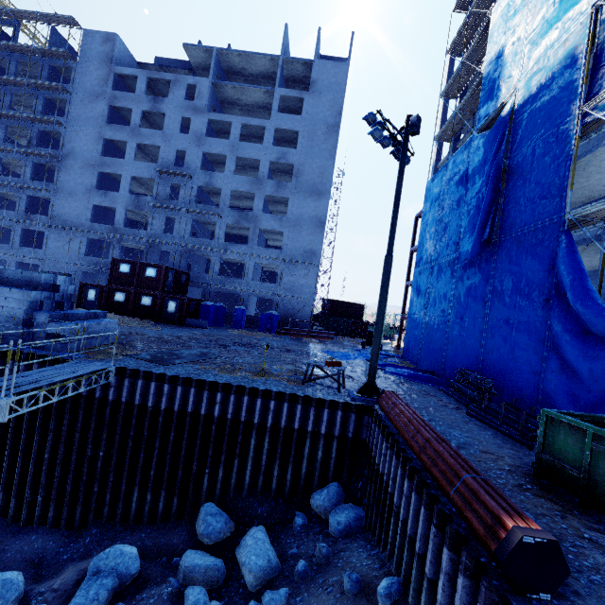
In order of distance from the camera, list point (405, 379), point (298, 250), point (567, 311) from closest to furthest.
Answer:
point (567, 311), point (405, 379), point (298, 250)

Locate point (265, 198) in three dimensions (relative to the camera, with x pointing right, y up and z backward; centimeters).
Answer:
(-471, 1307, -3819)

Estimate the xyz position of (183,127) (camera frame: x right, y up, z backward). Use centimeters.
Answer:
(-1541, 2277, -3928)

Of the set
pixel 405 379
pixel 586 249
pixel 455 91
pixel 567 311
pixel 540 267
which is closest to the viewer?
pixel 567 311

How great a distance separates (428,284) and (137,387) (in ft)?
67.1

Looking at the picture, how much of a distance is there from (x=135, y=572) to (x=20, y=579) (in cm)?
320

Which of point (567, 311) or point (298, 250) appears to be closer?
point (567, 311)

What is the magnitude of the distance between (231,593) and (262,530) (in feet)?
5.18

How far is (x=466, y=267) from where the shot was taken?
17.9 meters

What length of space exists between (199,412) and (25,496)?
719 cm

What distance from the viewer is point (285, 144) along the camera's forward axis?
39.8m

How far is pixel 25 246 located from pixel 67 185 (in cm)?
934

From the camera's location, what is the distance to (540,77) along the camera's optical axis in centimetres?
1377

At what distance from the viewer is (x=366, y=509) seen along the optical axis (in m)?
9.86

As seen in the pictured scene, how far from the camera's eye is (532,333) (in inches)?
470

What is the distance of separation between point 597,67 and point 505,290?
8.74m

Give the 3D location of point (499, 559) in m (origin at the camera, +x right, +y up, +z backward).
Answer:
(2.54, -3.31, -3.90)

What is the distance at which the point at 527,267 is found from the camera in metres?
12.8

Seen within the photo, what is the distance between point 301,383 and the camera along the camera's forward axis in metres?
13.1

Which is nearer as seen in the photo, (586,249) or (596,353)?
(596,353)

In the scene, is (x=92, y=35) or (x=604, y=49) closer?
(x=604, y=49)

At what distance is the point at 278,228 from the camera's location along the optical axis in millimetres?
35312

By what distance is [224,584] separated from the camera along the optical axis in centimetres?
873
